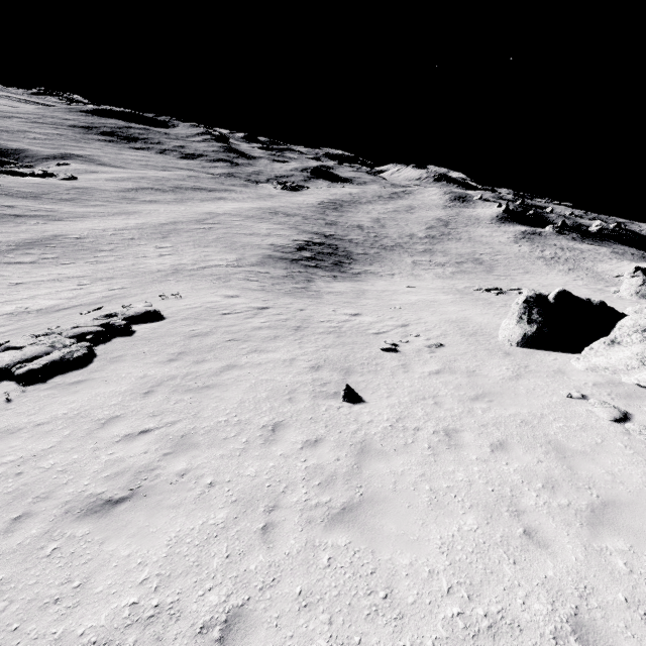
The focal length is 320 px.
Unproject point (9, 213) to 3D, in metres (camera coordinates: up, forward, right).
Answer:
(15.27, 45.03, -43.69)

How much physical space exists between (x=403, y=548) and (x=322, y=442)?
2.89 meters

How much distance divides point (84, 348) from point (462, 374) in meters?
13.5

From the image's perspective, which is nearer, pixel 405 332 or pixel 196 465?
pixel 196 465

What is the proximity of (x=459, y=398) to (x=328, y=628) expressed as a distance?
275 inches

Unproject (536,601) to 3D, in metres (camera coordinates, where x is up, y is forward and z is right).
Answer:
(-3.61, 4.20, 2.77)

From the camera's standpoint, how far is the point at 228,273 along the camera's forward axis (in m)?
26.6

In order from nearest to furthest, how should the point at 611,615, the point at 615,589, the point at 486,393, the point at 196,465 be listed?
the point at 611,615, the point at 615,589, the point at 196,465, the point at 486,393

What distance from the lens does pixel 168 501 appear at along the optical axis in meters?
5.82

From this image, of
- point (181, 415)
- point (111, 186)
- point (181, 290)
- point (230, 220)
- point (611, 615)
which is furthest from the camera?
point (111, 186)

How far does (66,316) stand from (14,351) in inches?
288

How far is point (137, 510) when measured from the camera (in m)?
5.62

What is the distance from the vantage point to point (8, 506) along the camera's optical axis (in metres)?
5.67

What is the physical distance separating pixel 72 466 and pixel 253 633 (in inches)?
201

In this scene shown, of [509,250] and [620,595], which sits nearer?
[620,595]

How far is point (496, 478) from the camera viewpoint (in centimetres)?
631

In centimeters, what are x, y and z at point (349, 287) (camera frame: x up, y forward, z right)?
(326, 2939, 243)

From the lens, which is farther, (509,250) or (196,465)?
(509,250)

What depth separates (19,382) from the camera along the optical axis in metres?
10.2

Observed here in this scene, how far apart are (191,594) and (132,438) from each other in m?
4.18

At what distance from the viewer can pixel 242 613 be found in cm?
413

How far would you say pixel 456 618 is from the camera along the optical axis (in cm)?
403

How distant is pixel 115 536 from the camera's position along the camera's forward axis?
515 cm
